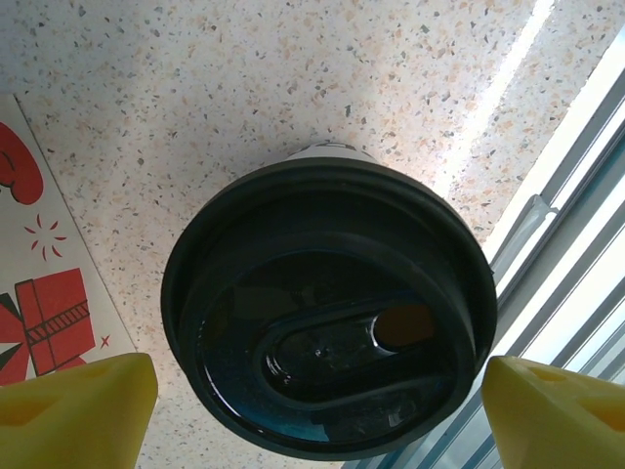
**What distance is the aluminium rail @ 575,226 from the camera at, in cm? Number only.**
20.4

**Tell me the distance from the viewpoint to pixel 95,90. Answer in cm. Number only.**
18.6

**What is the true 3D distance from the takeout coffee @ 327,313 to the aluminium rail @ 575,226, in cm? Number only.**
18.3

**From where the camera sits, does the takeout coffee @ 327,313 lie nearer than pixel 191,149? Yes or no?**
yes

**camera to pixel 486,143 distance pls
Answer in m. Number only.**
0.187

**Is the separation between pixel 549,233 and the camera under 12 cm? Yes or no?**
no

